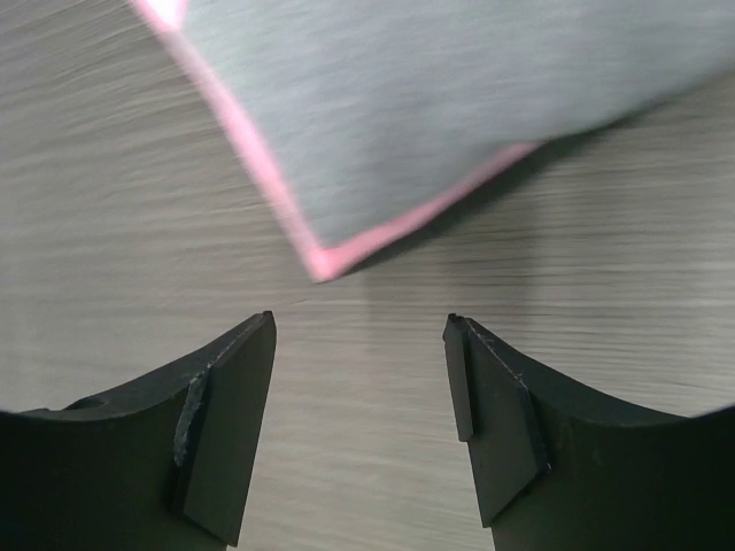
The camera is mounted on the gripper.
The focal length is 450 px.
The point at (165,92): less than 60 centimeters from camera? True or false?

True

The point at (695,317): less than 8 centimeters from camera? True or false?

False

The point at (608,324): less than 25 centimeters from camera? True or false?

True

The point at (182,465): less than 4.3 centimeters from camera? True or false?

False

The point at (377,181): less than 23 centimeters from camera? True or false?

True

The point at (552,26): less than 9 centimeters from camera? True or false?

False

